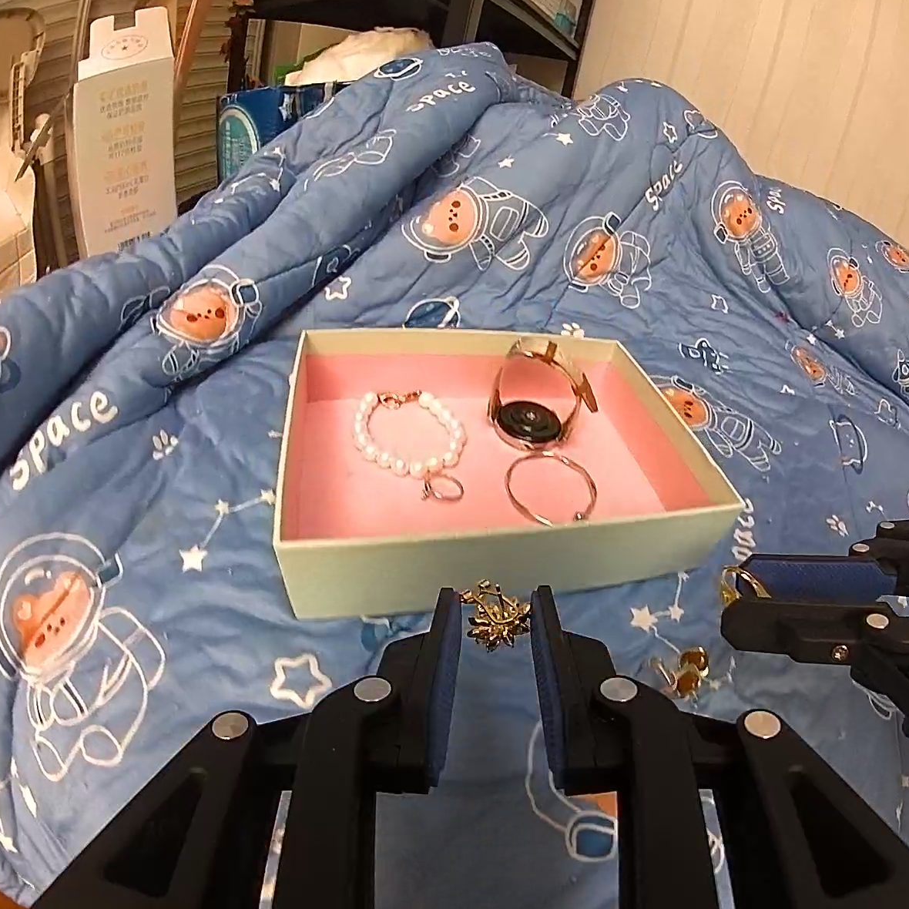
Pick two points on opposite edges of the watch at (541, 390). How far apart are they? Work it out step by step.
Actual size ≈ 6.1 cm
Opposite edges: (497, 433), (572, 360)
Size in the image = √((572 - 497)² + (433 - 360)²) = 105 px
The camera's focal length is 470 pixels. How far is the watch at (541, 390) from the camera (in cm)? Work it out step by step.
Distance from the camera = focal length · actual size / size in the image = 470 · 6.1 / 105 = 27.3 cm
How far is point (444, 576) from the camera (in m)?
0.173
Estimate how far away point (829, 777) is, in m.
0.049
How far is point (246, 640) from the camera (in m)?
0.157
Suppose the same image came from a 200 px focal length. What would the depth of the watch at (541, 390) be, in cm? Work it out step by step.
Distance from the camera = focal length · actual size / size in the image = 200 · 6.1 / 105 = 11.6 cm
